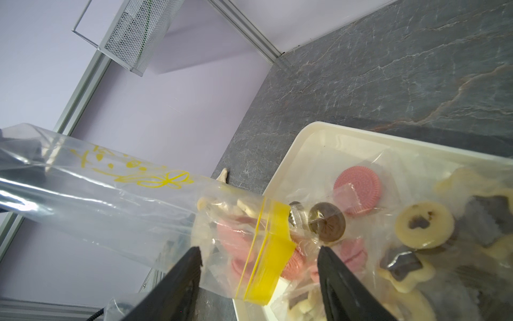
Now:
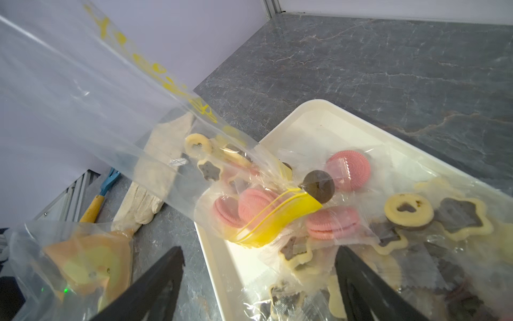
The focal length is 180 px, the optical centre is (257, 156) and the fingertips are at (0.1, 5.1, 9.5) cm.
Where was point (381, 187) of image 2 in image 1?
[396, 200]
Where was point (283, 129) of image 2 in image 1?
[289, 163]
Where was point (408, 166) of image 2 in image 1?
[424, 165]
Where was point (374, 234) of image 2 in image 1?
[391, 265]
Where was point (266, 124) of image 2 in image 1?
[279, 161]
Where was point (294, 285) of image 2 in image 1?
out of view
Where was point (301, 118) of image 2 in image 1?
[304, 145]
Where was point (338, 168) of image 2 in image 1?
[344, 192]
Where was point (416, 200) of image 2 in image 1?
[428, 211]
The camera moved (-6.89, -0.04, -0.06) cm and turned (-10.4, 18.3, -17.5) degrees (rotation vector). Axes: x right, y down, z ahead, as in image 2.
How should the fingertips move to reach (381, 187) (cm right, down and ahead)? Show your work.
Same point in image 1: (396, 200)
Lens distortion: small
Without the rotation = (396, 200) rotated by (10.4, -18.3, 17.5) degrees = (307, 187)
Shift in x = 307 − 381 = -74 px
Pixels from centre = 307 − 257 = 50 px
Depth = (focal length × move right − pixels from centre × move ahead) ÷ shift = (180 × (-6.89) − 50 × (-0.06)) ÷ (-74) = (-1240.2 − (-3)) ÷ (-74) = -1237.2 ÷ (-74) = 16.7 cm
Right of the camera = (x − centre x) × depth ÷ focal length = (381 − 257) × 16.7 ÷ 180 = 11.5 cm
Down from the camera = (y − centre y) × depth ÷ focal length = (187 − 156) × 16.7 ÷ 180 = 2.9 cm
From the fingertips = (right, down, depth) − fingertips = (11.5, 2.9, 16.7) − (0.1, 5.1, 9.5) = (11.4, -2.2, 7.2) cm
Would closing now pinch that exact spot? no
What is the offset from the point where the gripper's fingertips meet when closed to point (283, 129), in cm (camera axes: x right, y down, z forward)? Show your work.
Same point in image 1: (289, 163)
Lens distortion: small
Without the rotation = (289, 163) rotated by (10.4, -18.3, 17.5) degrees = (233, 131)
Shift in x = 233 − 283 = -50 px
Pixels from centre = 233 − 257 = -24 px
Depth = (focal length × move right − pixels from centre × move ahead) ÷ shift = (180 × (-6.89) − (-24) × (-0.06)) ÷ (-50) = (-1240.2 − 1.44) ÷ (-50) = -1241.64 ÷ (-50) = 24.8 cm
Right of the camera ≈ 3.6 cm
Down from the camera ≈ -3.4 cm
From the fingertips = (right, down, depth) − fingertips = (3.6, -3.4, 24.8) − (0.1, 5.1, 9.5) = (3.5, -8.5, 15.3) cm
Would closing now pinch that exact spot? no
